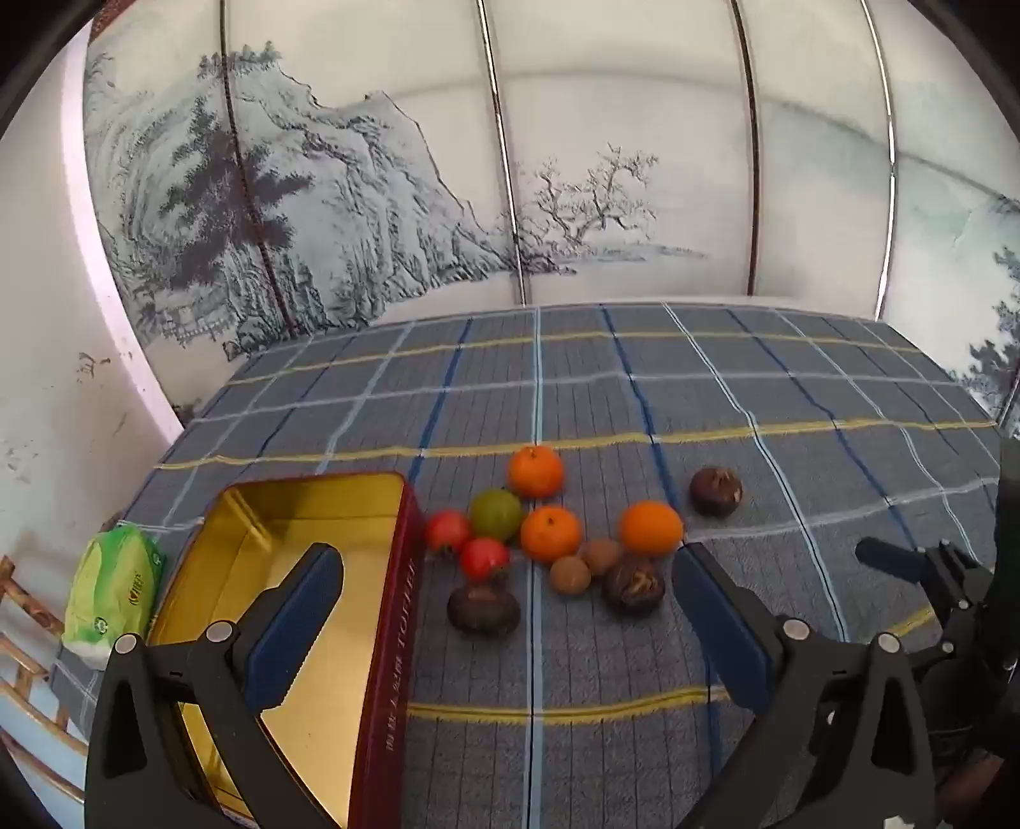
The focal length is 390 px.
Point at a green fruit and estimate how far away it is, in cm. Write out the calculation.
Location: (497, 513)
Opposite edges: (469, 509), (522, 519)
Size in pixels = sqrt((522 - 469)^2 + (519 - 509)^2) = 54 px
True size: about 3.5 cm
Distance = focal length * true size / size in pixels = 390 * 3.5 / 54 = 25.3 cm
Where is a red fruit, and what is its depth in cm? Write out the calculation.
Location: (483, 557)
Opposite edges: (472, 539), (493, 574)
Size in pixels = sqrt((493 - 472)^2 + (574 - 539)^2) = 41 px
True size: about 2.5 cm
Distance = focal length * true size / size in pixels = 390 * 2.5 / 41 = 23.8 cm
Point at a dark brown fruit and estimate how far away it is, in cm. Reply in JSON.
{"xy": [717, 490], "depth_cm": 24.5}
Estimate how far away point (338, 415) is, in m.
0.426
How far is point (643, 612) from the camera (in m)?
0.199
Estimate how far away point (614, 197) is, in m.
0.615
